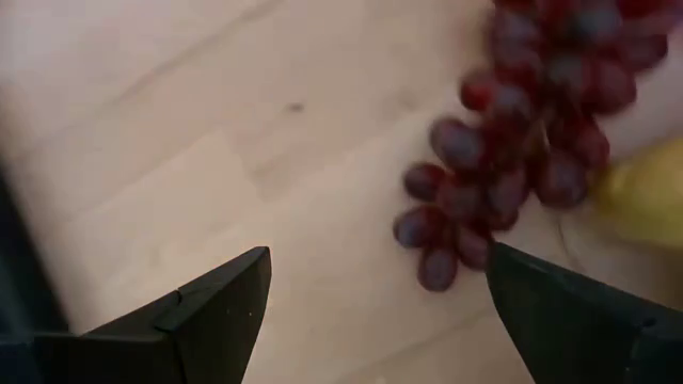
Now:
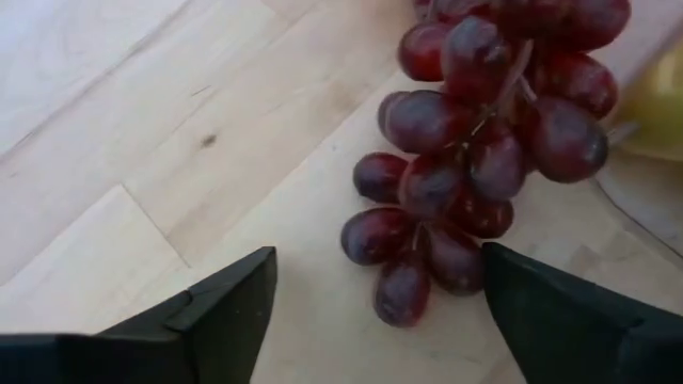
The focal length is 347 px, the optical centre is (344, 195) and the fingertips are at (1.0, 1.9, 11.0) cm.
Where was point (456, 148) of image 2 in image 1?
[483, 171]
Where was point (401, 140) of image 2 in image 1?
[446, 158]
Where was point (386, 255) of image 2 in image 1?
[426, 241]
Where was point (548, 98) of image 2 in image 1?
[557, 150]
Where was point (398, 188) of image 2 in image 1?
[437, 192]
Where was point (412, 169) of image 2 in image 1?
[449, 180]
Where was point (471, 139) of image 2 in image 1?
[495, 167]
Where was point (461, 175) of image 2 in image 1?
[481, 191]
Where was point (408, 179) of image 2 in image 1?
[445, 188]
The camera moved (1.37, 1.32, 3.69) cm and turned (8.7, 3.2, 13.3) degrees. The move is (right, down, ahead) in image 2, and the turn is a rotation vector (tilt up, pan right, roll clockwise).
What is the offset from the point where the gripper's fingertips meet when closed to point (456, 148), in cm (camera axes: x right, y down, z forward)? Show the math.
In image 1: (483, 171)
Lens distortion: small
Without the rotation = (483, 171) rotated by (-8.7, -3.2, -13.3) degrees = (457, 195)
Parallax in y = 195 - 148 = 47 px
Pixels from centre = 195 - 195 = 0 px
Depth = (focal length * move down - pixels from centre * move ahead) / parallax = (347 * 1.32 - 0 * 3.69) / 47 = (458.04 - 0) / 47 = 458.04 / 47 = 9.7 cm
Right of the camera = (x - centre x) * depth / focal length = (456 - 344) * 9.7 / 347 = 3.1 cm
Down from the camera = (y - centre y) * depth / focal length = (148 - 195) * 9.7 / 347 = -1.3 cm
Offset = (right, down, depth) - fingertips = (3.1, -1.3, 9.7) - (1.0, 1.9, 11.0) = (2.1, -3.2, -1.3) cm
Would the fingertips close on that exact spot? no
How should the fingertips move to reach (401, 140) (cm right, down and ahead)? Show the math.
In image 1: (446, 158)
Lens distortion: small
Without the rotation = (446, 158) rotated by (-8.7, -3.2, -13.3) degrees = (420, 191)
Parallax in y = 191 - 140 = 51 px
Pixels from centre = 191 - 195 = -4 px
Depth = (focal length * move down - pixels from centre * move ahead) / parallax = (347 * 1.32 - (-4) * 3.69) / 51 = (458.04 - (-14.76)) / 51 = 472.8 / 51 = 9.3 cm
Right of the camera = (x - centre x) * depth / focal length = (401 - 344) * 9.3 / 347 = 1.5 cm
Down from the camera = (y - centre y) * depth / focal length = (140 - 195) * 9.3 / 347 = -1.5 cm
Offset = (right, down, depth) - fingertips = (1.5, -1.5, 9.3) - (1.0, 1.9, 11.0) = (0.5, -3.4, -1.7) cm
Would the fingertips close on that exact spot? no
